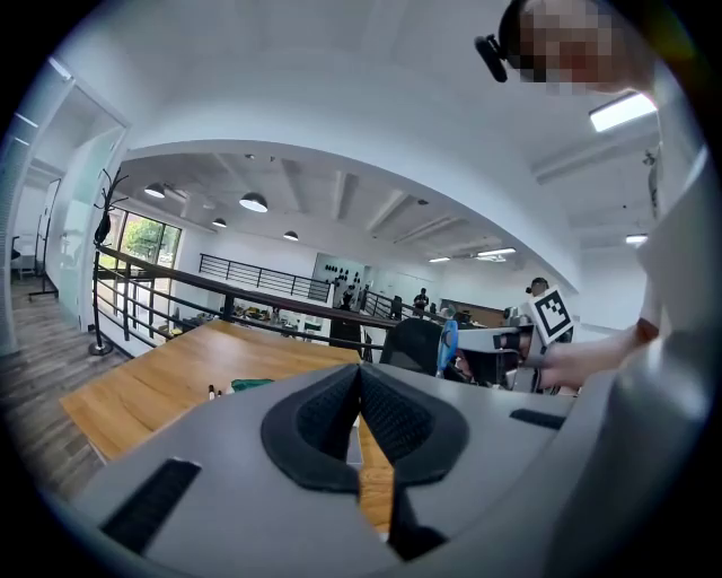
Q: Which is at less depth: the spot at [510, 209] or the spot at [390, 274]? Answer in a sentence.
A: Looking at the spot at [510, 209] and the spot at [390, 274], the camera sits closer to the spot at [510, 209].
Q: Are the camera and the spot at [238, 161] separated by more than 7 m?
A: no
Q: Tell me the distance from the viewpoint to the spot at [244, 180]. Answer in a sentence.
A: Looking through the camera, the spot at [244, 180] is about 4.04 m away.
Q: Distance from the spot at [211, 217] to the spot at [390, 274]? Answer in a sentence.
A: The actual distance between the spot at [390, 274] and the spot at [211, 217] is close to 8.01 m.
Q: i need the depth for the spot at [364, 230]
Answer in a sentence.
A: Seen from the camera, the spot at [364, 230] lies at a depth of 7.02 m.
